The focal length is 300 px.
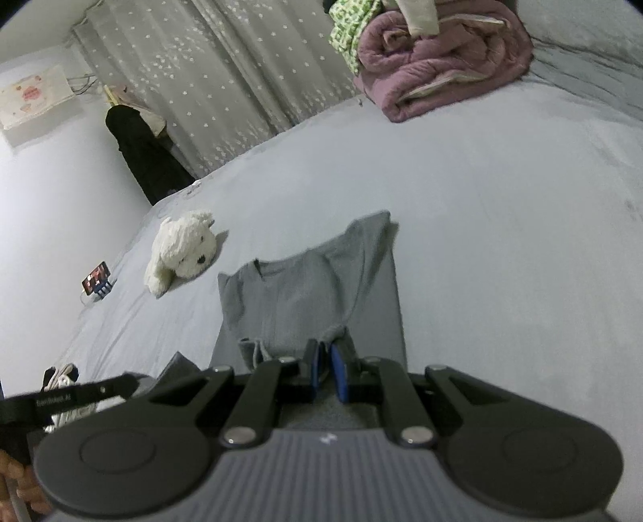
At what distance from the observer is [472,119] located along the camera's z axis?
530mm

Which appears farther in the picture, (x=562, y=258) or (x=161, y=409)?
(x=562, y=258)

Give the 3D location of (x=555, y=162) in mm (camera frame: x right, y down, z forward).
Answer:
(330, -167, 317)

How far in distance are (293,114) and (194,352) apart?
2175 millimetres

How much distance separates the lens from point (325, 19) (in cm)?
158.8

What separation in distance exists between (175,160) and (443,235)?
2.708 m

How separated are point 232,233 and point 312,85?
1.875 metres

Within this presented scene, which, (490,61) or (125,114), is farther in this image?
(125,114)

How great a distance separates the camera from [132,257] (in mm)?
1137

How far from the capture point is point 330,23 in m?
1.609

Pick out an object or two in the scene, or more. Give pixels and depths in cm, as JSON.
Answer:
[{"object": "small stand", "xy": [97, 279], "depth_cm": 101.1}]

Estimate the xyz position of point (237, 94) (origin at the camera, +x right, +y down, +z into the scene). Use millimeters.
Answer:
(-714, -1445, 1968)

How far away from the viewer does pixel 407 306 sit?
299mm

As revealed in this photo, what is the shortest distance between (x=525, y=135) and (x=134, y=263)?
1.308 meters

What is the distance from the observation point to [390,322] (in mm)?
289

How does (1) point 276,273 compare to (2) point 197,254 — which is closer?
(1) point 276,273

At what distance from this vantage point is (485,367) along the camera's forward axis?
21.3 cm

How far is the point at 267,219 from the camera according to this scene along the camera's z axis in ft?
2.084
